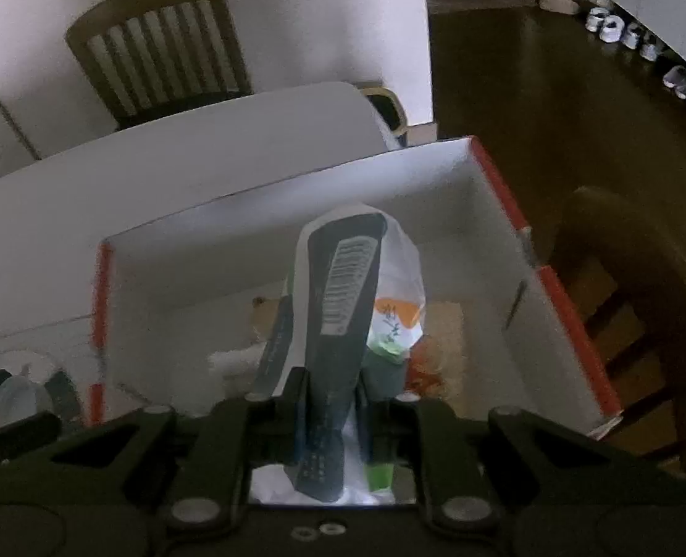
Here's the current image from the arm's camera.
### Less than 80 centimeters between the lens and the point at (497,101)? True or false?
false

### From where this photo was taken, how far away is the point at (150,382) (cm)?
Close to 31.8 centimeters.

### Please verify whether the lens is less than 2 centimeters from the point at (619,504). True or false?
false

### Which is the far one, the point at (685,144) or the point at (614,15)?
I think the point at (614,15).

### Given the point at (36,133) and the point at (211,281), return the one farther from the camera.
The point at (36,133) is further away.

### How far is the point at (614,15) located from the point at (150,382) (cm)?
~244.5 centimeters

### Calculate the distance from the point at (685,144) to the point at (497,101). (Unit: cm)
The distance is about 80.8 centimeters.

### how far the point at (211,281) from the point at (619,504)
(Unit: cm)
Somewhere around 35.0 centimeters.

